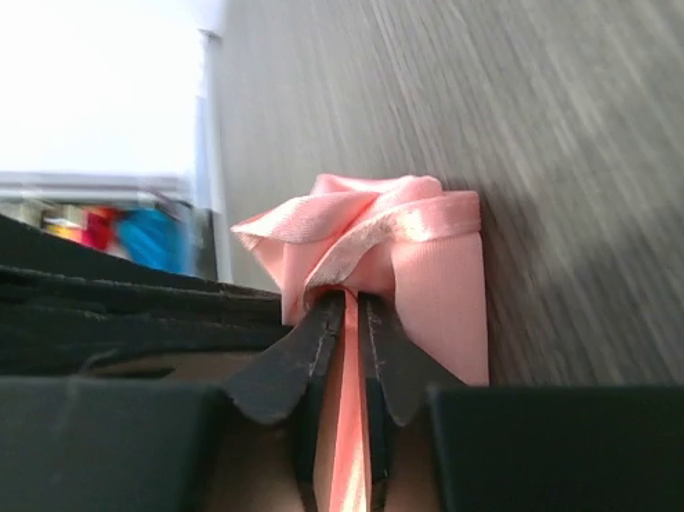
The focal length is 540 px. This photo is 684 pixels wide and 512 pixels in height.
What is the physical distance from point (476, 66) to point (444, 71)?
0.56 inches

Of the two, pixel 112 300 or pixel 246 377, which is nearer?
pixel 246 377

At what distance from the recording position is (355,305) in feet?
0.439

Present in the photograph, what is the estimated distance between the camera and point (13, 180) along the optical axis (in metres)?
0.717

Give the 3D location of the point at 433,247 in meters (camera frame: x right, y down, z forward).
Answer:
(0.020, -0.002, 0.117)

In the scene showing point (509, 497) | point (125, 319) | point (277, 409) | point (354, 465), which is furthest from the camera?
point (354, 465)

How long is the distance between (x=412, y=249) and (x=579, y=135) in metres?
0.041

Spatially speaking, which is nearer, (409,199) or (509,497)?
(509,497)

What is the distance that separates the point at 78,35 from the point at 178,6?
0.110 meters

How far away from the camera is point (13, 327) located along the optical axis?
9.7 centimetres

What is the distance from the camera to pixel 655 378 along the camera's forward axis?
82mm

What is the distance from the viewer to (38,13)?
1.707 ft

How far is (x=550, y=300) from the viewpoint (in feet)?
0.338

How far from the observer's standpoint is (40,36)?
545 millimetres

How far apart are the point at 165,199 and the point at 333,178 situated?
668 millimetres

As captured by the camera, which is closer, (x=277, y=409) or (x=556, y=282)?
(x=277, y=409)

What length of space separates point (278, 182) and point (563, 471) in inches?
10.83

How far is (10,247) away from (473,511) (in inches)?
4.10

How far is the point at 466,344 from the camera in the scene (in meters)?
0.118

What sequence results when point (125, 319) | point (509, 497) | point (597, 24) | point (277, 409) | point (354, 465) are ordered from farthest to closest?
point (354, 465), point (125, 319), point (597, 24), point (277, 409), point (509, 497)

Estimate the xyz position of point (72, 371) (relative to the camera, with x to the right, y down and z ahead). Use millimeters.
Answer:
(-49, 21, 99)

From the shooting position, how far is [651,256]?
0.269 ft

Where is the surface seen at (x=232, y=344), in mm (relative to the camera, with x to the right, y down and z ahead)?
(-24, 20, 123)
